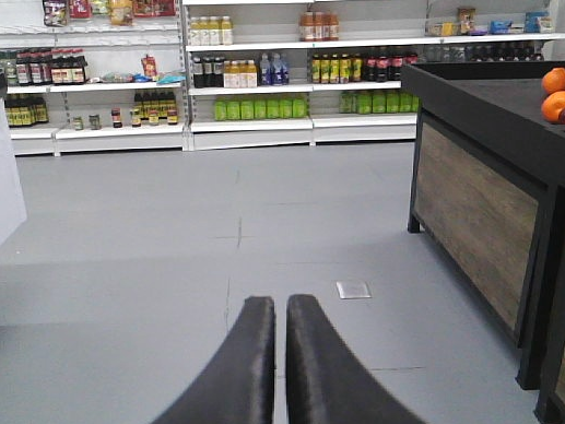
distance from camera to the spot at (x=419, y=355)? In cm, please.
165.0
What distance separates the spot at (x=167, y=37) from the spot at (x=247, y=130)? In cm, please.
92.2
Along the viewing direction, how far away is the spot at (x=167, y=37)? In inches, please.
156.4
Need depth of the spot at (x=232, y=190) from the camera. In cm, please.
307.0
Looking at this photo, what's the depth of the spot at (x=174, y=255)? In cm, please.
232.4
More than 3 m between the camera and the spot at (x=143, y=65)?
Yes
